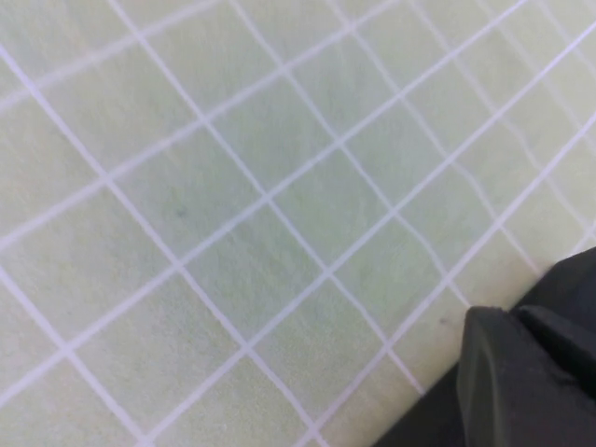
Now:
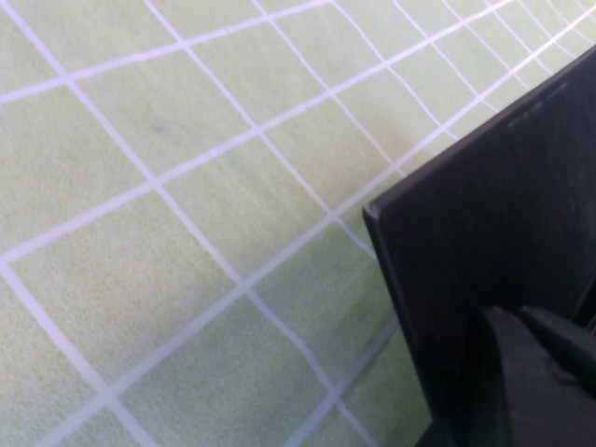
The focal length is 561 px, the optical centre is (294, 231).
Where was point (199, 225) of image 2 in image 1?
[211, 299]
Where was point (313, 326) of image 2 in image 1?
[303, 379]
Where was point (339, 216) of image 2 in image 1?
[336, 273]
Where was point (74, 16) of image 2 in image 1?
[108, 113]
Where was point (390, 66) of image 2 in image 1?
[404, 100]
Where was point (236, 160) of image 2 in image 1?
[246, 230]
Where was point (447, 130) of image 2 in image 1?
[456, 162]
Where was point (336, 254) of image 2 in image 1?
[329, 310]
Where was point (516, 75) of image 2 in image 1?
[545, 80]
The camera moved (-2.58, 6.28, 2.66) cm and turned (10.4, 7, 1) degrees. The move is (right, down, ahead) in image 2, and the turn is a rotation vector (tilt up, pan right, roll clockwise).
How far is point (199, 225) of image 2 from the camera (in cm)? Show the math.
Match in image 1: (211, 299)
Lens distortion: small
Without the rotation = (211, 299) rotated by (-10.4, -7, -1) degrees = (136, 412)
Disparity in y = 412 − 225 = 187 px
Pixels from centre = 412 − 231 = 181 px
Depth = (focal length × move down − pixels from centre × move ahead) / disparity = (561 × 6.28 − 181 × 2.66) / 187 = (3523.08 − 481.46) / 187 = 3041.62 / 187 = 16.3 cm
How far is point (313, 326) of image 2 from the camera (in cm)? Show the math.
Match in image 1: (303, 379)
Lens distortion: small
Without the rotation = (303, 379) rotated by (-10.4, -7, -1) degrees = (236, 496)
Disparity in y = 496 − 326 = 170 px
Pixels from centre = 496 − 231 = 265 px
Depth = (focal length × move down − pixels from centre × move ahead) / disparity = (561 × 6.28 − 265 × 2.66) / 170 = (3523.08 − 704.9) / 170 = 2818.18 / 170 = 16.6 cm
